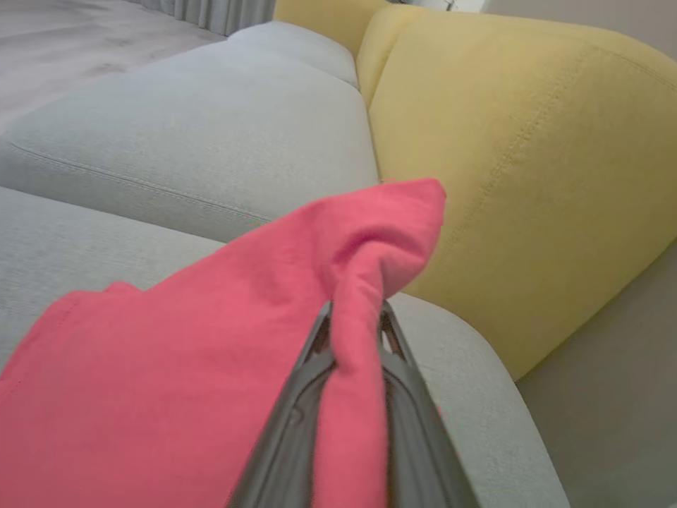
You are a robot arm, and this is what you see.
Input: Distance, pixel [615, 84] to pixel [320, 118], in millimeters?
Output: about 575 mm
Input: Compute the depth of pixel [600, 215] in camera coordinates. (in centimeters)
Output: about 39.6 cm
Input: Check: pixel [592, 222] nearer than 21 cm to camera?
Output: no
